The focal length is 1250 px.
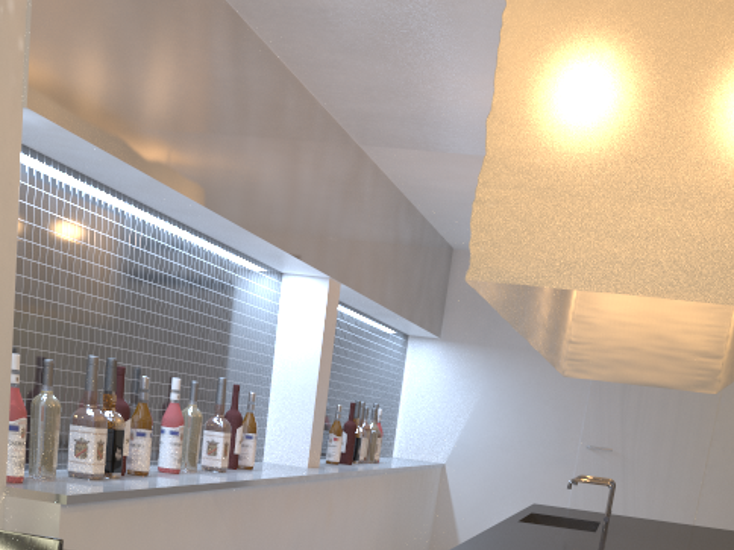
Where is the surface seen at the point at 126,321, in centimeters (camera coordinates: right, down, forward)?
(-45, 8, 248)

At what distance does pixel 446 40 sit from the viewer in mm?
2600

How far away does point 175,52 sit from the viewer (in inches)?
90.5

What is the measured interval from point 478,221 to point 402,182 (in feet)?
7.78

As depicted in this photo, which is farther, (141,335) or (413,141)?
(413,141)

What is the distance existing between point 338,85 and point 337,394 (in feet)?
4.59

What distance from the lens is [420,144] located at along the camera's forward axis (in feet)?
11.5

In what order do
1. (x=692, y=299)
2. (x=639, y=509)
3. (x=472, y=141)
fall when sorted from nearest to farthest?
(x=692, y=299) < (x=472, y=141) < (x=639, y=509)

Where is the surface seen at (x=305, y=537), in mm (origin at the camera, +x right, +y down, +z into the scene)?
(-146, 606, 3112)

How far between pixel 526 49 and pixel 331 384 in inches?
98.3

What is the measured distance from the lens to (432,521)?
5211 millimetres

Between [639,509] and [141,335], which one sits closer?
[141,335]

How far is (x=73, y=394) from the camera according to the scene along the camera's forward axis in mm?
2252

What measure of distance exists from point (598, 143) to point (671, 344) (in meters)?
2.30

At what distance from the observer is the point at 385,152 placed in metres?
3.65

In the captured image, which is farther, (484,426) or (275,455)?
(484,426)

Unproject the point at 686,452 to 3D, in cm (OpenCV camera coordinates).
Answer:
(125, 66, 508)

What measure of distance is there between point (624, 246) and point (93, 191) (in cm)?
102

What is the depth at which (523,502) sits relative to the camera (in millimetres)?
5177

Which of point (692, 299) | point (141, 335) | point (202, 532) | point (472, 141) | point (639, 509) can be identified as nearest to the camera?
point (692, 299)

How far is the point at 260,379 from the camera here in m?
3.35

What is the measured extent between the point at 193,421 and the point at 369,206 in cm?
133

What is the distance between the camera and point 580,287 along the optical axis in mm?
1659
